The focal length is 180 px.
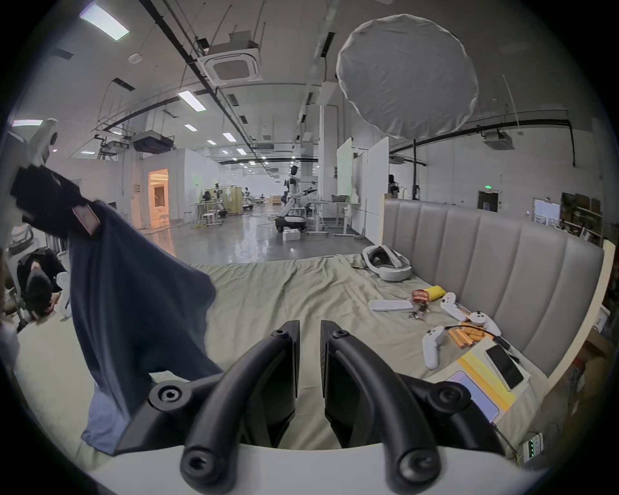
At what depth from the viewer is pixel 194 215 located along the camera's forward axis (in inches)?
234.66

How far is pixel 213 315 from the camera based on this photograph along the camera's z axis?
50.4 centimetres

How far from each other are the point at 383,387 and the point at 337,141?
6.42 metres

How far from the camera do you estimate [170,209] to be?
220.50 inches

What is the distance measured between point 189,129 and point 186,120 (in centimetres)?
50.4

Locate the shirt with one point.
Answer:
(135, 302)

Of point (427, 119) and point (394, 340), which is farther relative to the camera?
point (427, 119)

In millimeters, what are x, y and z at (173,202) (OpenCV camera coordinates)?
(-5134, -1716, 5569)

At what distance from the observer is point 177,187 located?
5.47m

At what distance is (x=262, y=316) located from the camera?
525 mm

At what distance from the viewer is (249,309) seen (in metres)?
0.55

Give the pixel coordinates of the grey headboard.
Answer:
(502, 250)

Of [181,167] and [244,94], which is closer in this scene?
[244,94]

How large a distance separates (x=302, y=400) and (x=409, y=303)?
473mm

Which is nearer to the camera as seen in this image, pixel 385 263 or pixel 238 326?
pixel 238 326

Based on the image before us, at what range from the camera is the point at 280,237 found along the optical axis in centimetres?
376.8

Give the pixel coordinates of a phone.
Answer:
(504, 365)

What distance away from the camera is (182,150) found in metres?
5.16

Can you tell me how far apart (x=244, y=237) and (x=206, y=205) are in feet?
9.89

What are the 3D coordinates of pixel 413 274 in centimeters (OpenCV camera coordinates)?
(49.2, 12.5, 77.4)
